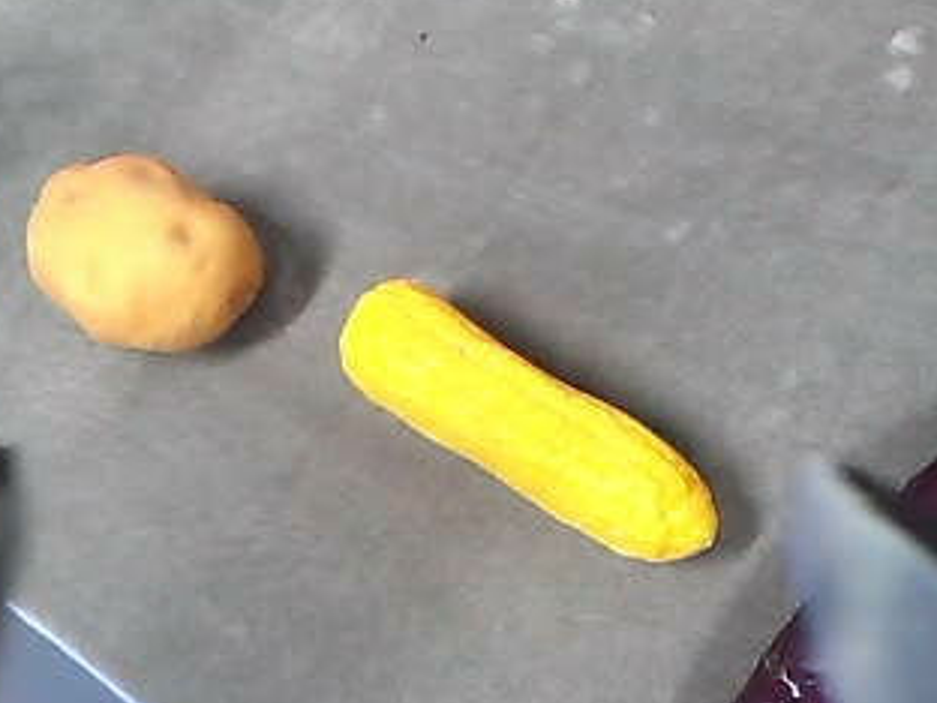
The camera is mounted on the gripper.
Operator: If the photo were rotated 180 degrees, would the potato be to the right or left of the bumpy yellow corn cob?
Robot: Right
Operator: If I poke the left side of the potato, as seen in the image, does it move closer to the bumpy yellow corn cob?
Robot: Yes
